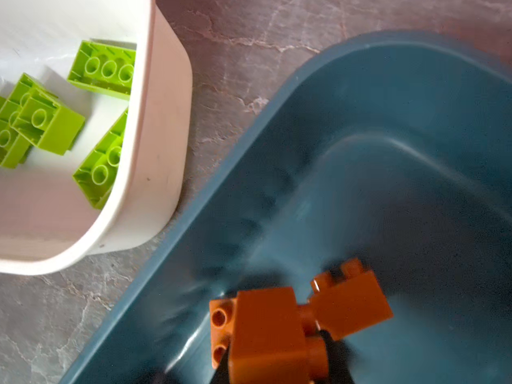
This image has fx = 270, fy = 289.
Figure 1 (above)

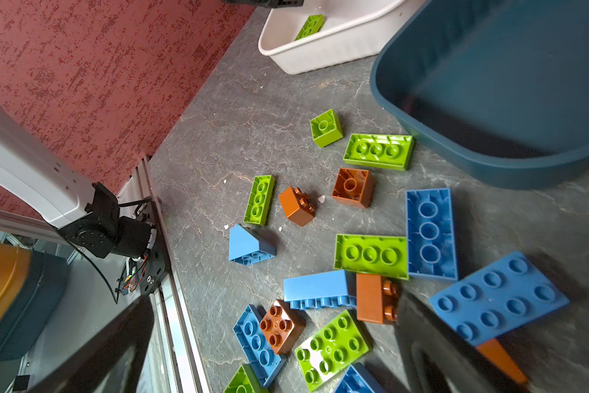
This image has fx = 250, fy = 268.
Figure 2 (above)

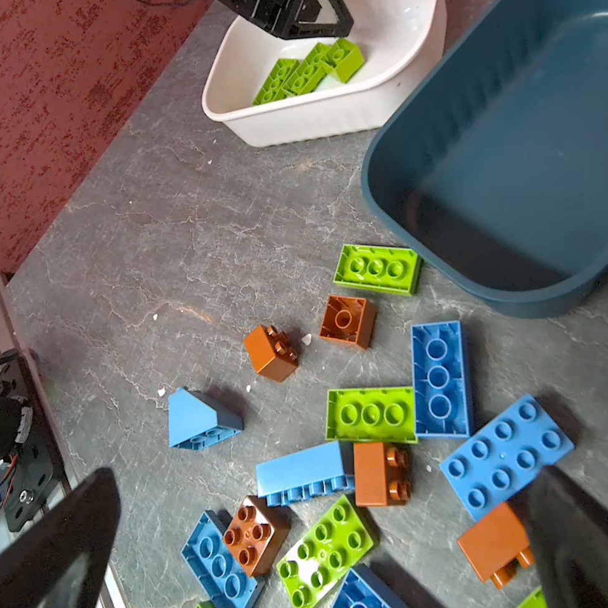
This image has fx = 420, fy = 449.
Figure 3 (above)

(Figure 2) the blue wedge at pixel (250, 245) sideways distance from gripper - Left: 2 centimetres.
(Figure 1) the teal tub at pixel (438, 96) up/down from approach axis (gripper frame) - Up: 7 centimetres.
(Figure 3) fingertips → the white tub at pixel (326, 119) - 33 centimetres.
